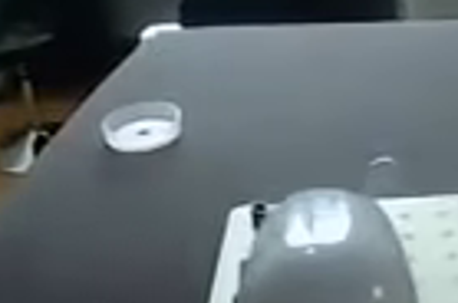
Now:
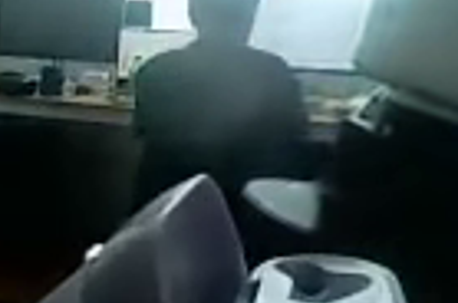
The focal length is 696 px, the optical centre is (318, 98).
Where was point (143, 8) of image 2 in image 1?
out of view
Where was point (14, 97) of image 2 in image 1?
out of view
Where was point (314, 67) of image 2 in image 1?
out of view
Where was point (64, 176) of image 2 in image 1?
out of view
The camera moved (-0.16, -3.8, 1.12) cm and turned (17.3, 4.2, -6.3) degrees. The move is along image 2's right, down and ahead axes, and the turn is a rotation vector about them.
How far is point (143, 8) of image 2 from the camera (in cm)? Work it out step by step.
Match in image 1: out of view, so can't triangulate
Depth by eye ~ 281.3 cm
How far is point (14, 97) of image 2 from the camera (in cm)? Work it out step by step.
Match in image 1: out of view, so can't triangulate
Depth by eye ~ 211.4 cm
